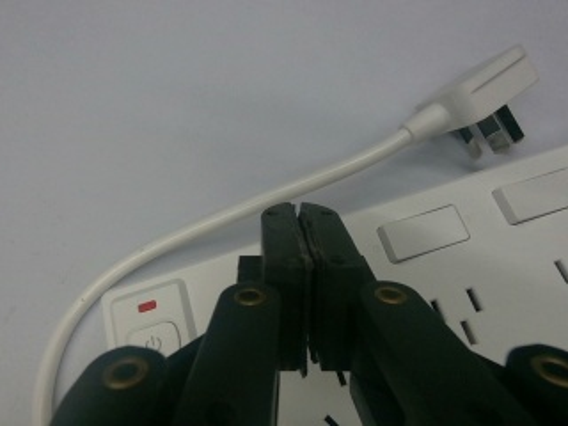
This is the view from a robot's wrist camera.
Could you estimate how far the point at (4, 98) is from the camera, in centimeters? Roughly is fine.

roughly 21 cm

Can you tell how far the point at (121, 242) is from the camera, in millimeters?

roughly 174 mm

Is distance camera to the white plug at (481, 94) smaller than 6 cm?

no

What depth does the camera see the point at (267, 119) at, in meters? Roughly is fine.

roughly 0.19 m

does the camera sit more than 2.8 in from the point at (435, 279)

yes

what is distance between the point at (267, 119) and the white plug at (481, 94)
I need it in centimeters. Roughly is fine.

roughly 9 cm

